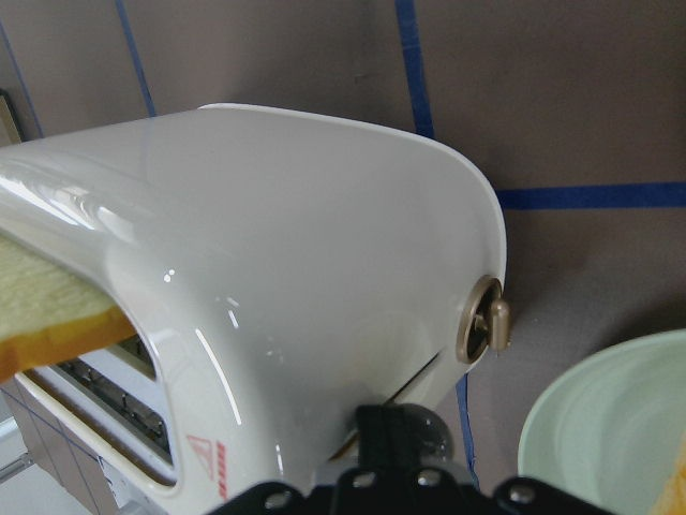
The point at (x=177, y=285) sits 0.132 m from the camera.
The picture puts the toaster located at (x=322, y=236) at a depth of 0.160 m.
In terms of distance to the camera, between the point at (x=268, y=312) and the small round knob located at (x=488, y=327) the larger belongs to the small round knob located at (x=488, y=327).
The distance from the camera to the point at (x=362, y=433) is 0.141 m.
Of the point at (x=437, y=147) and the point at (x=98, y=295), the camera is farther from the point at (x=437, y=147).
